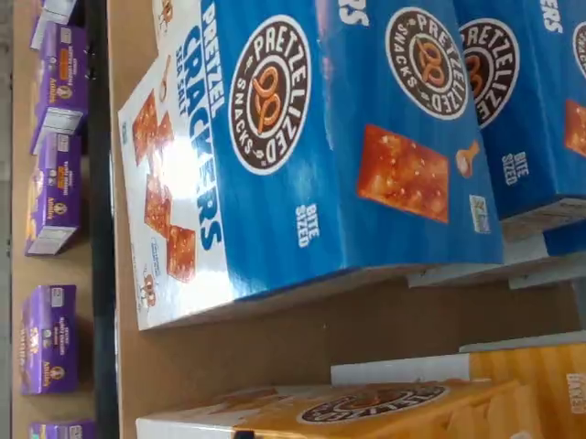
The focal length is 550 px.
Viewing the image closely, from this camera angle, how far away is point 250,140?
214 mm

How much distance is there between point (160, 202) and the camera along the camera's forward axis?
29.2 cm

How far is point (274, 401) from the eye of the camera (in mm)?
252

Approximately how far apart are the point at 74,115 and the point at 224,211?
686mm

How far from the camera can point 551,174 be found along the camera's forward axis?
233 mm

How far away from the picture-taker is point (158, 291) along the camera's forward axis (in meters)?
0.301

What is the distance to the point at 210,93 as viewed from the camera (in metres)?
0.242

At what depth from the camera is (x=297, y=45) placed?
0.190m

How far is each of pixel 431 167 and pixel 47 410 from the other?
871mm

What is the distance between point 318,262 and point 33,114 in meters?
0.893

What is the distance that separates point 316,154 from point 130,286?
0.204 m

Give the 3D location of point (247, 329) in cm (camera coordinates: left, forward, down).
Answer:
(3.6, 37.0, 6.7)

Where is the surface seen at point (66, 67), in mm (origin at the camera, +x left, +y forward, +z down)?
(345, 818, -238)

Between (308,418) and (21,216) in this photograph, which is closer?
(308,418)

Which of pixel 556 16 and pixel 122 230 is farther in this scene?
pixel 122 230

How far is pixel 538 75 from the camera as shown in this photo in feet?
0.798

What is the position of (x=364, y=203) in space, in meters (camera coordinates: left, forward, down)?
(-0.019, 0.166, -0.008)

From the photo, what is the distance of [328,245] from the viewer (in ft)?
0.552

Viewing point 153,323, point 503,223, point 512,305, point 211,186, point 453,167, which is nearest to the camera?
point 453,167

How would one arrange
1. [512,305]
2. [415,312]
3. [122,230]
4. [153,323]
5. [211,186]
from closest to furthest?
1. [211,186]
2. [153,323]
3. [122,230]
4. [415,312]
5. [512,305]

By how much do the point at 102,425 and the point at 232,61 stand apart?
0.250 metres

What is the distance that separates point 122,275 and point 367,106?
0.717 feet
